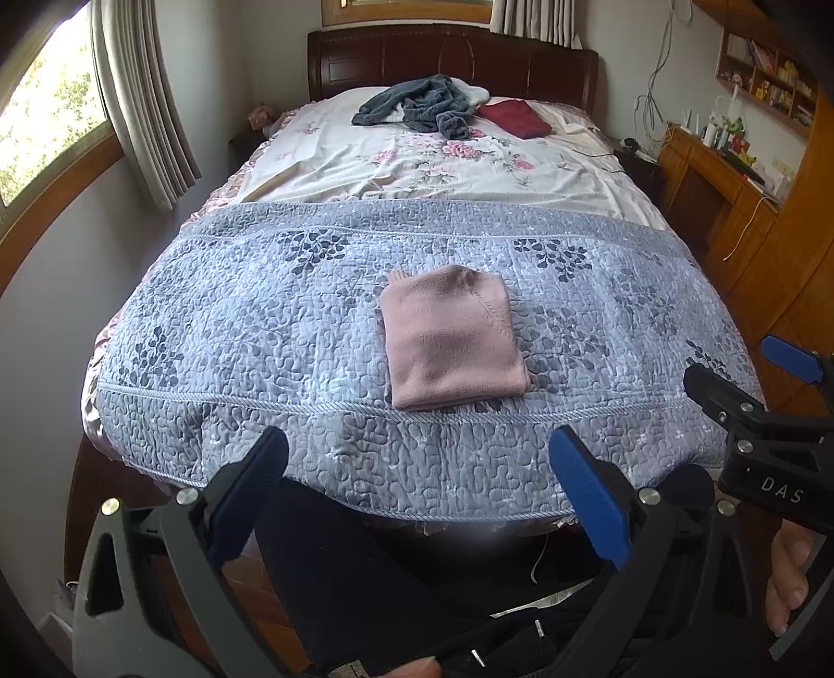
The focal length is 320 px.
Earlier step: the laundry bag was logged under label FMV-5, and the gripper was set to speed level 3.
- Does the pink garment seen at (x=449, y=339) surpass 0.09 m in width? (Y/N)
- Y
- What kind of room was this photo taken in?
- It was taken in a bedroom.
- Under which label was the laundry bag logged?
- FMV-5
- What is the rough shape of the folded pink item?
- Roughly square
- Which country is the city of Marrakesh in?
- Marrakesh is in Morocco.
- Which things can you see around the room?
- There is a bed with a dark wooden headboard, a folded pink garment, a rumpled dark grey item, a dark red cloth item, curtains, a wooden desk and a shelf.
